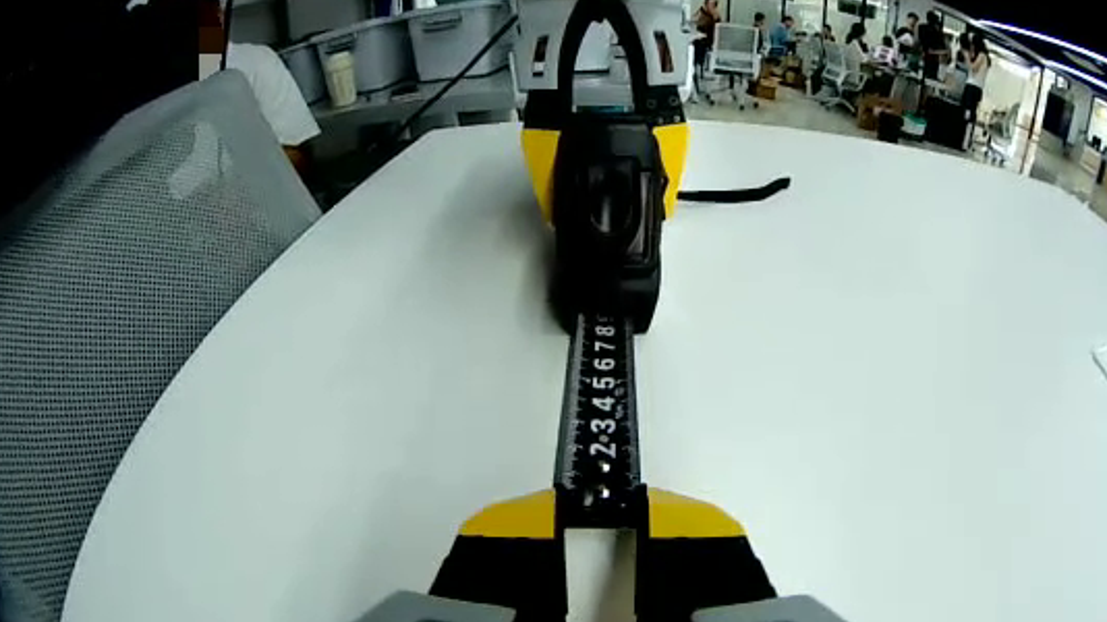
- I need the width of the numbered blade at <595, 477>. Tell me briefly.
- About 24mm.
